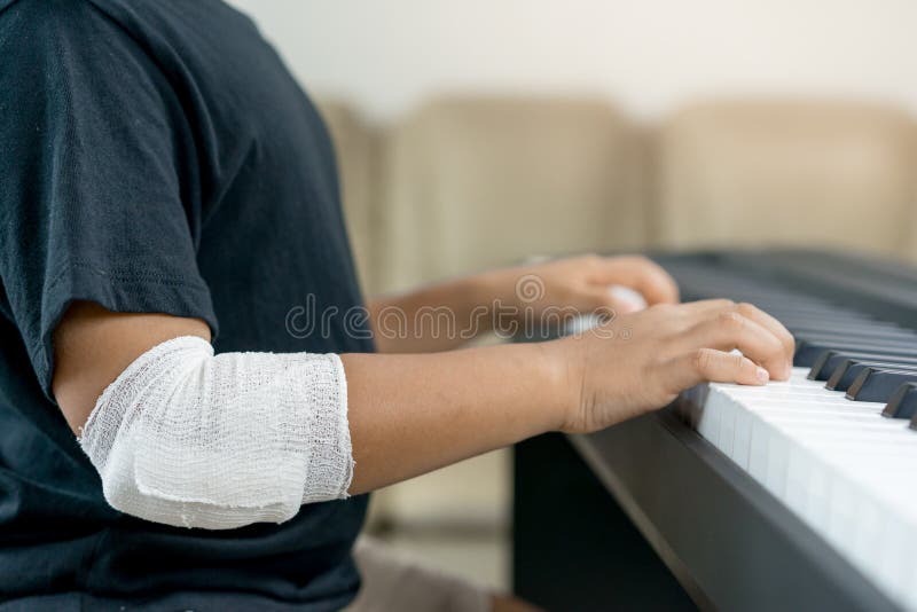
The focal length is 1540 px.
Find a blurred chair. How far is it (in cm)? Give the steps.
Location: (507, 185)
Edges: (385, 205), (640, 162)
Span in pixels = sqrt((640 - 385)**2 + (205 - 162)**2) = 259 px
Actual span ~ 43.0 cm
Distance = focal length * actual span / span in pixels = 1540 * 43.0 / 259 = 255.7 cm
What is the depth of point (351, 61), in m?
2.71
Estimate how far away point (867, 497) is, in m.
0.86
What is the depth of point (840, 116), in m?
2.57
